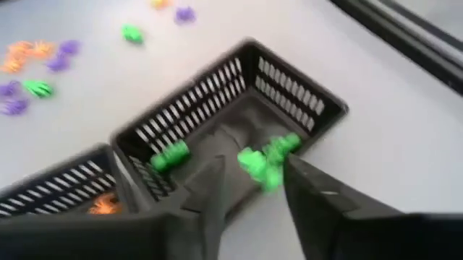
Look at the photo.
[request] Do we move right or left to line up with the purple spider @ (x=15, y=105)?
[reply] My answer: left.
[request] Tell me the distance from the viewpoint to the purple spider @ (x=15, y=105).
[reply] That's 28.5 cm.
